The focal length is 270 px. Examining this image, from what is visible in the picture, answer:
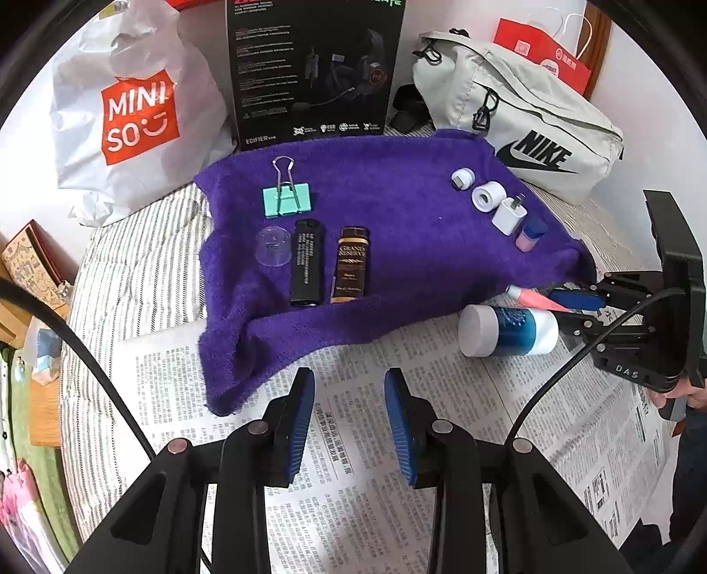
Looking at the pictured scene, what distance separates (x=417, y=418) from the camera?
0.271ft

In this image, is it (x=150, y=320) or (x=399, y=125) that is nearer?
(x=150, y=320)

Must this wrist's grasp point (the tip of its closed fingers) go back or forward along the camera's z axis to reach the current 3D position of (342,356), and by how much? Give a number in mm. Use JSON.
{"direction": "forward", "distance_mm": 45}

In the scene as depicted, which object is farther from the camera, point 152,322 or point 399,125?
point 399,125

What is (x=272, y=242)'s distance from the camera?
0.609 ft

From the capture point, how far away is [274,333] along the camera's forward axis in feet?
0.47

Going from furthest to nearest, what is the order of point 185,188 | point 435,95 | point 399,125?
point 399,125
point 435,95
point 185,188

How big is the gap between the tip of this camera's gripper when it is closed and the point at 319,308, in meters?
0.04

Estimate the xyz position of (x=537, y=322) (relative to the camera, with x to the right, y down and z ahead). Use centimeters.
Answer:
(13.4, 1.1, 15.8)

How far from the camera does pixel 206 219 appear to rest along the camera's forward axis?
0.24m

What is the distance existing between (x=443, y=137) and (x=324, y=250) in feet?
0.82

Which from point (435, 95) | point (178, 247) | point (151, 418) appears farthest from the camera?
point (435, 95)

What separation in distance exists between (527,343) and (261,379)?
179mm

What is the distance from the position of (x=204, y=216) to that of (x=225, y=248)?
0.11 meters

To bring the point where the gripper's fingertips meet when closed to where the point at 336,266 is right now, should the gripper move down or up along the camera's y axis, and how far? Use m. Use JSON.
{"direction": "up", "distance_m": 0.064}

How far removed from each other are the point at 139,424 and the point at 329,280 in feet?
0.58

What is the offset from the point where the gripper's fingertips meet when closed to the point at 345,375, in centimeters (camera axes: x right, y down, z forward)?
(-0.2, 0.9, 3.9)

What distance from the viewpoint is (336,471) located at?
137 millimetres

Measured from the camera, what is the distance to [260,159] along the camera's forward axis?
0.785ft

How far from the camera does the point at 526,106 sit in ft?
0.78

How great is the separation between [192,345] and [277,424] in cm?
12.3

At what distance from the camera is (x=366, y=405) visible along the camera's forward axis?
16.1 centimetres

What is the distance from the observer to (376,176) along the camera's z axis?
27.3 centimetres

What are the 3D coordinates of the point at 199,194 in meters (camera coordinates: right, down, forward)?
(-0.172, -0.129, 0.258)

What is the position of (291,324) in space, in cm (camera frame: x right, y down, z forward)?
(-3.1, 1.0, 14.6)

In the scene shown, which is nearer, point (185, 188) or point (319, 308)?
point (319, 308)

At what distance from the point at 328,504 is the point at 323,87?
0.41 metres
